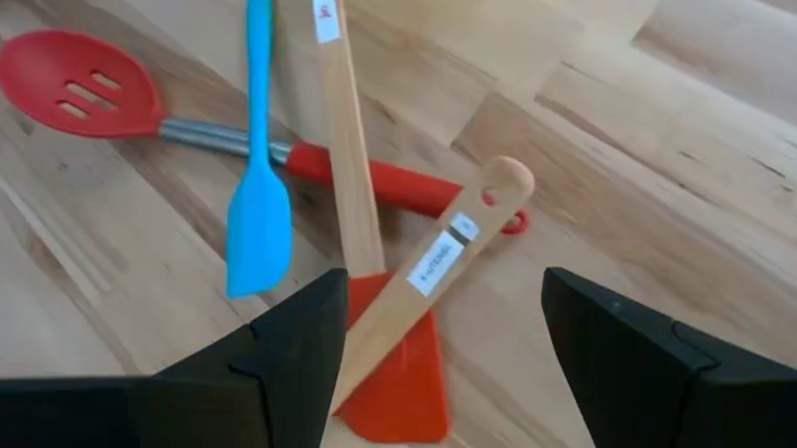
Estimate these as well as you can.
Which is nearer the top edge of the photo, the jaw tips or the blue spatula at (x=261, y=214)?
the blue spatula at (x=261, y=214)
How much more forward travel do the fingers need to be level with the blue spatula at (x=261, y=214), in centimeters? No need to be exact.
11 cm
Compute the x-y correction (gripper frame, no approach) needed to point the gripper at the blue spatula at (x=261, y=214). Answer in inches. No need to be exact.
left by 3 in; down by 1 in
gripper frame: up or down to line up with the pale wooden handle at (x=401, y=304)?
down
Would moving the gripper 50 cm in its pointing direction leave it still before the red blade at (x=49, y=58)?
no
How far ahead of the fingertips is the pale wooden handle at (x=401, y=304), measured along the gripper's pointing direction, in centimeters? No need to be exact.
7 cm
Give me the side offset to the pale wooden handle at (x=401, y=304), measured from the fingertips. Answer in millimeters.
left by 16 mm
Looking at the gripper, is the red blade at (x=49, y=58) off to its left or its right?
left
